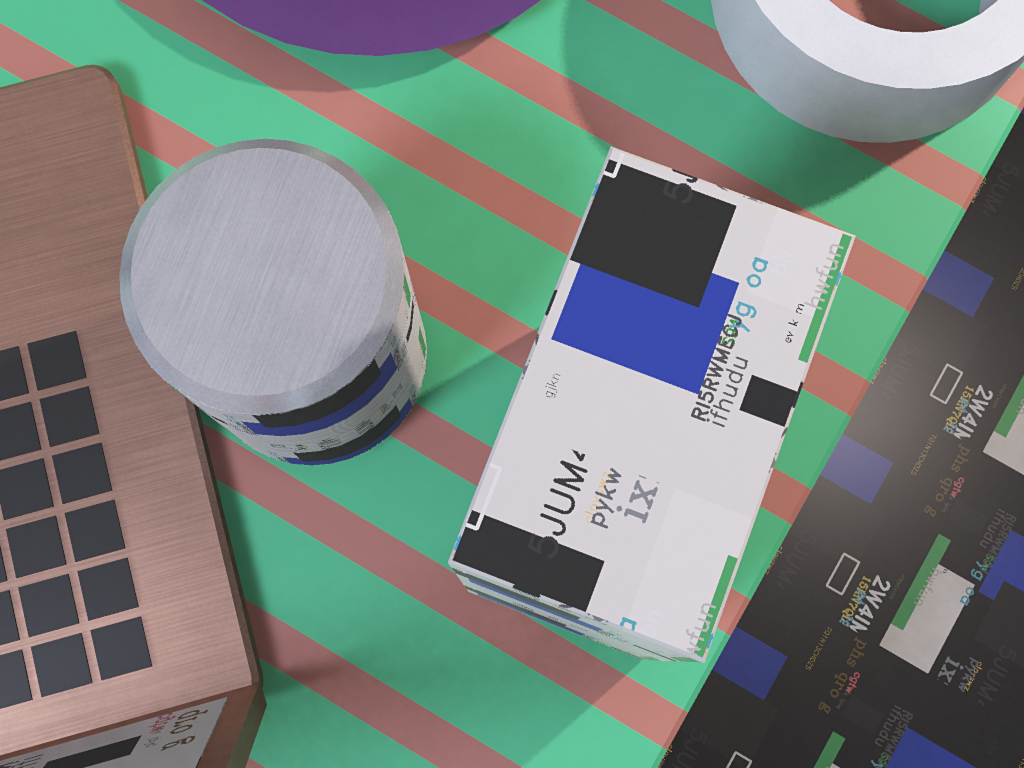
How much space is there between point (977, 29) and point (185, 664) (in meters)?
0.316

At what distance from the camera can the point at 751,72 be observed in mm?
489

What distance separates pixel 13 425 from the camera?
0.463 m

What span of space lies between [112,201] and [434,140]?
0.359ft

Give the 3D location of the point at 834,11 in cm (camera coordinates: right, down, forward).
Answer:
(10.1, -11.6, 45.1)

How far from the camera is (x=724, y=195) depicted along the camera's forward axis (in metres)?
0.331

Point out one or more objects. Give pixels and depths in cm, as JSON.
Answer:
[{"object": "can", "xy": [277, 300], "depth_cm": 37.0}]

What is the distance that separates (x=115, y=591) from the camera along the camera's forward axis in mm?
453

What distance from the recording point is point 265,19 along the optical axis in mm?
487

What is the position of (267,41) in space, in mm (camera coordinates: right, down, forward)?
(-85, -119, 501)

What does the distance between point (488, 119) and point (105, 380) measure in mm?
155

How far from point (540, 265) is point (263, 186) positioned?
13.3cm

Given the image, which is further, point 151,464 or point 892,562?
point 892,562

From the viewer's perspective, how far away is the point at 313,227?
1.227 ft

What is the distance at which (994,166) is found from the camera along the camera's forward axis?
1.193 m

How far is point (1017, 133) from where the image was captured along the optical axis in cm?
119.8

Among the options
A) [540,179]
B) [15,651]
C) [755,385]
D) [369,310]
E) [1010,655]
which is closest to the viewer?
[755,385]

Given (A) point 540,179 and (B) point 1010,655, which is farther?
(B) point 1010,655
